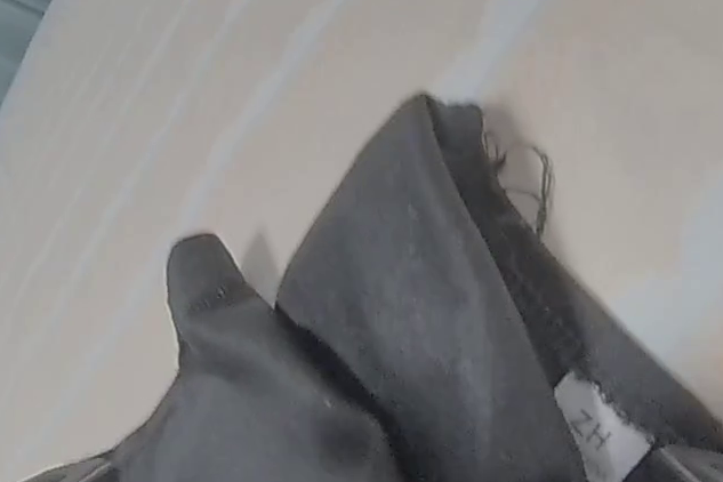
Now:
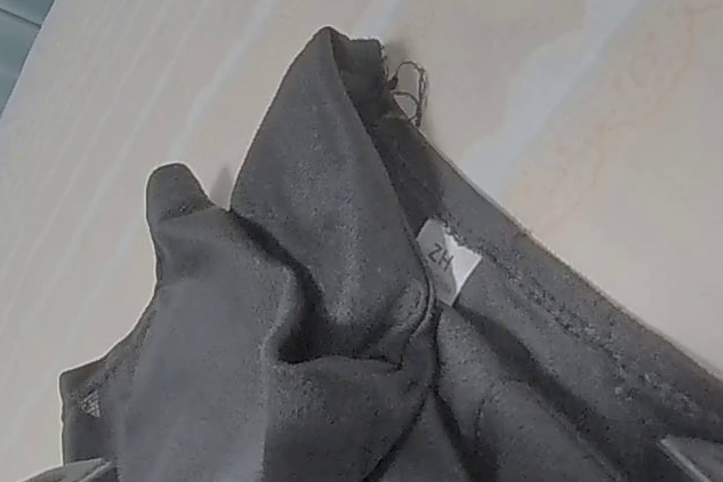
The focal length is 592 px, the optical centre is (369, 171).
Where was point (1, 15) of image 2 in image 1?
[4, 2]
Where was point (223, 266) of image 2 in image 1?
[277, 394]
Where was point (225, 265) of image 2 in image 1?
[280, 394]
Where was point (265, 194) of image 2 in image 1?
[330, 302]
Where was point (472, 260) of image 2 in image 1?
[639, 444]
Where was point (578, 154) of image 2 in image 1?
out of view
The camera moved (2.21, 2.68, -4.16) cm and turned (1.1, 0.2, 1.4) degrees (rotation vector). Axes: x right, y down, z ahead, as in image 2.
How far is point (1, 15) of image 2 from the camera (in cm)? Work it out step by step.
Match in image 1: (4, 2)
Lens distortion: too large to triangulate
Estimated depth ≈ 153.3 cm
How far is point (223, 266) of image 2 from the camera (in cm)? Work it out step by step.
Match in image 1: (277, 394)
Lens distortion: too large to triangulate
Estimated depth ≈ 17.1 cm
